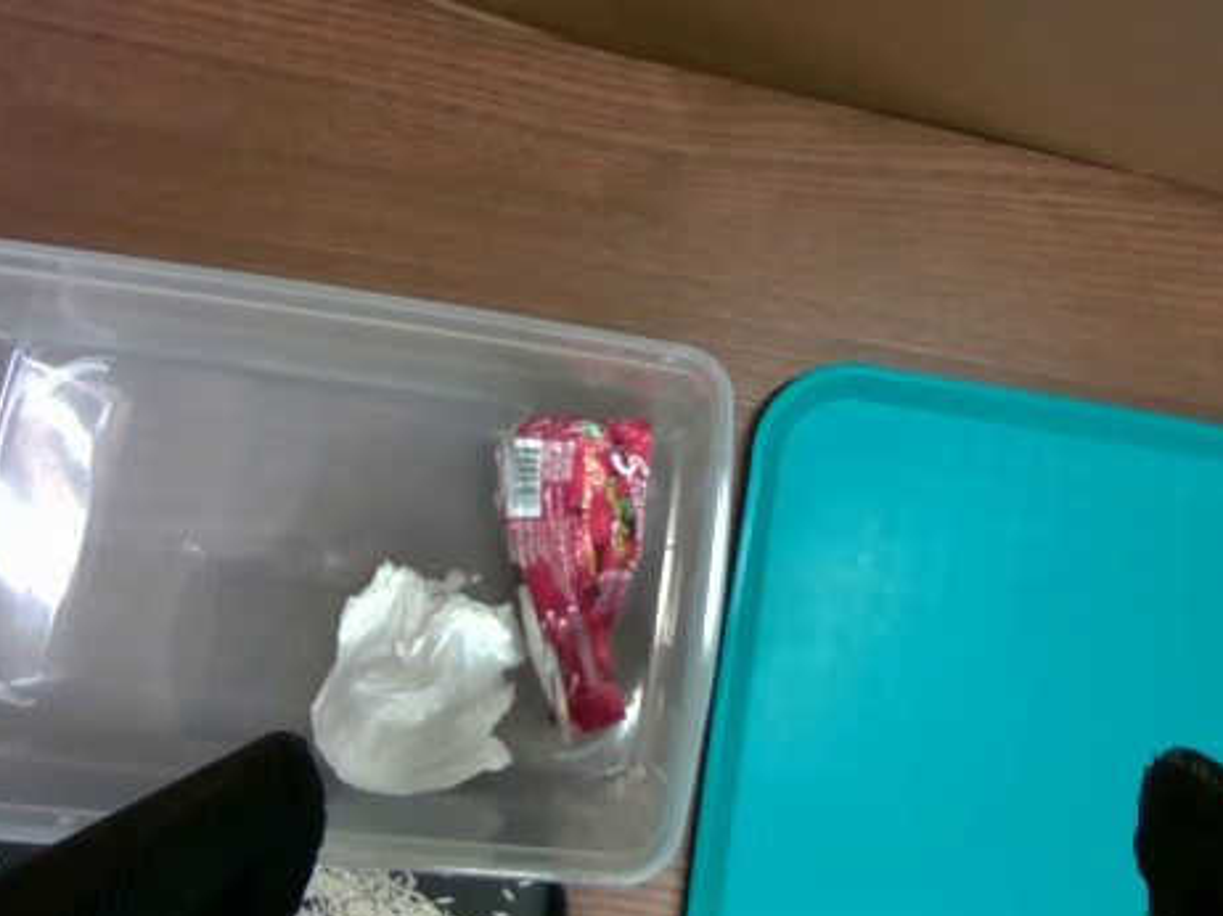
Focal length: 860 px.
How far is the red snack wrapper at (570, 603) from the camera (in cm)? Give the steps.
Physical span ≈ 12.2 cm
Edges: (566, 712), (578, 419)
Apparent span = √((578 - 566)² + (712 - 419)²) = 293 px
Distance from the camera = focal length × physical span / apparent span = 860 × 12.2 / 293 = 35.8 cm
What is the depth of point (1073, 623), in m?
0.42
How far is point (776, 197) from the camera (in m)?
0.43
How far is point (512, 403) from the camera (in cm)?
39.0
